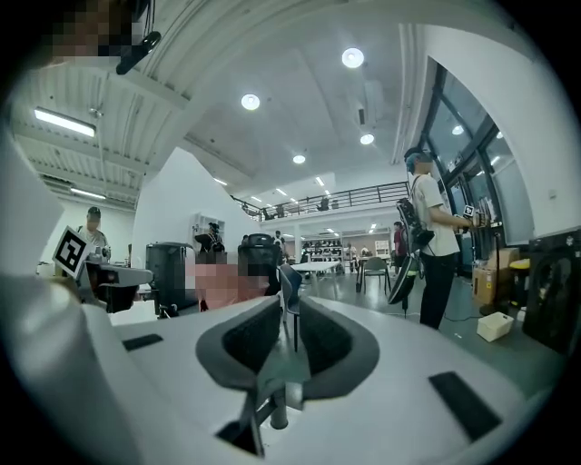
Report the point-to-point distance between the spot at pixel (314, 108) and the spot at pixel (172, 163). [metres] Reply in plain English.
Straight-line distance, the spot at pixel (314, 108) to the spot at pixel (172, 163): 4.8 m.
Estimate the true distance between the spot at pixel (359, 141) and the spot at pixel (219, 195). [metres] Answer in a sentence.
The real-world distance between the spot at pixel (359, 141) and the spot at pixel (219, 195) is approximately 5.9 m.
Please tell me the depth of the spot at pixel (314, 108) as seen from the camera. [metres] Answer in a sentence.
The depth at the spot at pixel (314, 108) is 3.8 m.
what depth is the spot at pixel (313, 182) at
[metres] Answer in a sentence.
The spot at pixel (313, 182) sits 7.0 m from the camera.
